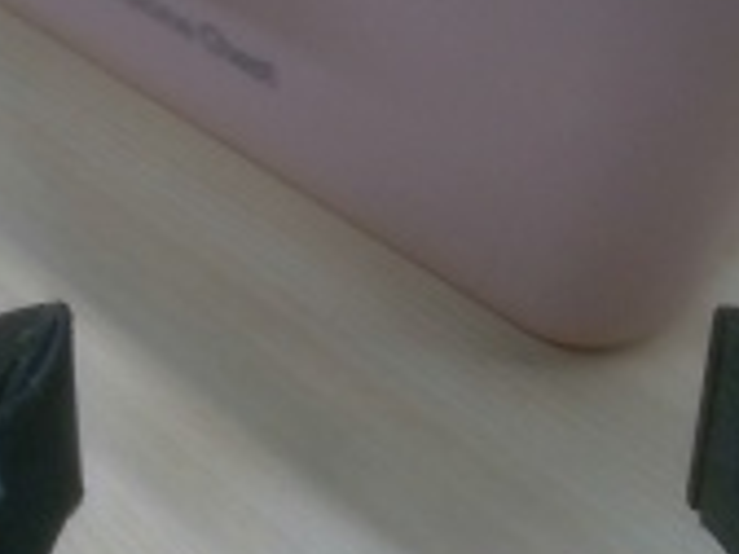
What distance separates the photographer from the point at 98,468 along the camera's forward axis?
6.63 inches

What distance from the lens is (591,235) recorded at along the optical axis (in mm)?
157

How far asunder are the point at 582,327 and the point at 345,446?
0.05 meters

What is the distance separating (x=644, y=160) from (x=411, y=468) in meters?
0.07

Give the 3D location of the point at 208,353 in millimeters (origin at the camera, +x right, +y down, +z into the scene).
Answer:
(-31, 15, 184)

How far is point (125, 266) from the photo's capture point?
19.7 centimetres

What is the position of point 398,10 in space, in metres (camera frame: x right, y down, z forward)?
(0.004, -0.041, 0.150)

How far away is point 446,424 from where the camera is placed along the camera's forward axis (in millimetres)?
175

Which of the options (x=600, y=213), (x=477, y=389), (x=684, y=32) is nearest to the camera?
(x=684, y=32)

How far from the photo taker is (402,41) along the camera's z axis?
154 mm

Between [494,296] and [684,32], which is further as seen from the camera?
[494,296]

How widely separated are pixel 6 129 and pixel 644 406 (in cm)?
15.5

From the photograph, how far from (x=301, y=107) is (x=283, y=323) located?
0.04 m

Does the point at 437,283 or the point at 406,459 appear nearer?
the point at 406,459

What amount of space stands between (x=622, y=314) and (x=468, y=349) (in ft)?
0.10

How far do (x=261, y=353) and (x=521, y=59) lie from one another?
76 mm

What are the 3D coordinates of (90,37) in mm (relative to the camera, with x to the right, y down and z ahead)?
(-66, -56, 222)

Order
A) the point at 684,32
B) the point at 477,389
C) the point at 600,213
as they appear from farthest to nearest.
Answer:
the point at 477,389
the point at 600,213
the point at 684,32

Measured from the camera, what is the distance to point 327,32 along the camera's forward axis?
164 millimetres

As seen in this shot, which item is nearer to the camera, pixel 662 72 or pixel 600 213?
pixel 662 72

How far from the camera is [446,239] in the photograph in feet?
0.59

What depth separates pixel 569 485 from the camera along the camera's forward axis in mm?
168

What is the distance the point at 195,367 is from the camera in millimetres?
182
